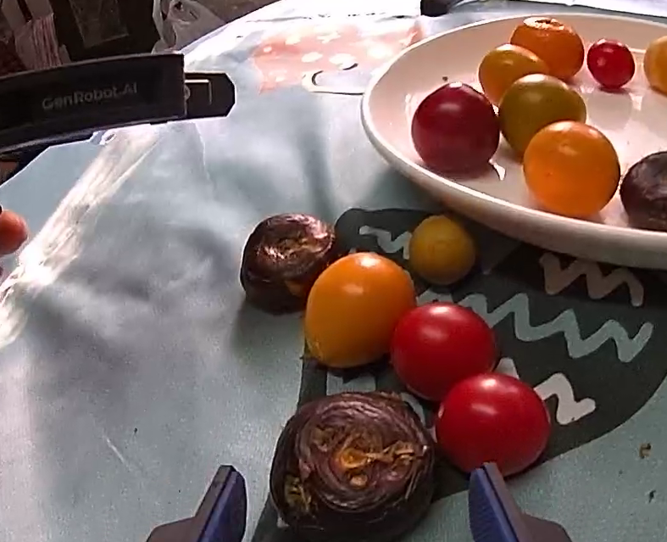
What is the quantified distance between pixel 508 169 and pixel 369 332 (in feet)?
0.379

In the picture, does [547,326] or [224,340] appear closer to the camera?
[547,326]

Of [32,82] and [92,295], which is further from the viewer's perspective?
[92,295]

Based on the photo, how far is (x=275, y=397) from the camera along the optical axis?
175 mm

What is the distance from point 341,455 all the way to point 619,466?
0.080 meters

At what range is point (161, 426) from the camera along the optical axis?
17.8 cm

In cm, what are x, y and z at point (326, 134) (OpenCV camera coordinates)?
(-0.4, -8.1, 30.1)

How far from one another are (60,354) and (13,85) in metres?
0.148

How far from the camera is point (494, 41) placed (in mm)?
314

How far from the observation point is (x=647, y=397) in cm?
13.6

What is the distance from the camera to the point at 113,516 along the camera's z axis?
0.504 ft

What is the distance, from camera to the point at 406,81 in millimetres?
288

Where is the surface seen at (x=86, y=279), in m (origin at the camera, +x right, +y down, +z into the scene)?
(-0.137, 0.001, 0.266)

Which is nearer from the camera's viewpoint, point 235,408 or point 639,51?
point 235,408

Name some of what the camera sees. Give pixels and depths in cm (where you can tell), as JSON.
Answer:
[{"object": "small yellow-green fruit", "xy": [441, 249], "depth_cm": 18.4}, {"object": "white oval plate", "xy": [408, 149]}, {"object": "dark brown water chestnut", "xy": [352, 471]}, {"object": "yellow-orange tomato", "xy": [358, 310], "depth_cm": 16.2}]

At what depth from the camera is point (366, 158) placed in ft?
0.887

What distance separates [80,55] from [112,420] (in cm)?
195.9

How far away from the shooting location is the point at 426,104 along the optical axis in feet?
0.721
